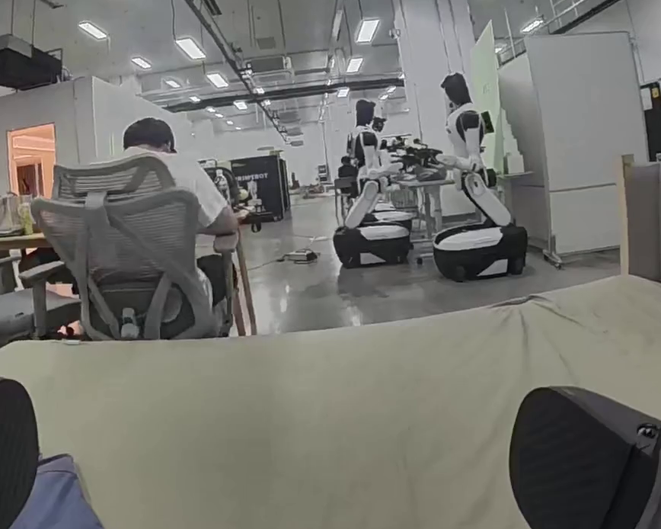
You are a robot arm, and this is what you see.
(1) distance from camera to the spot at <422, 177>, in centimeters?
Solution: 397.0 centimeters
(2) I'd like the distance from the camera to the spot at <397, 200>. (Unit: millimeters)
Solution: 4591 millimeters
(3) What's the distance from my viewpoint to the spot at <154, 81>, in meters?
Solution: 7.398 meters
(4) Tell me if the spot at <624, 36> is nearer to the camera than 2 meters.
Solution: no
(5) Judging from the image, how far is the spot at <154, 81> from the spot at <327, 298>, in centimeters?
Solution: 655.5 centimeters
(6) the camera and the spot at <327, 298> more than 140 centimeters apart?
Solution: yes
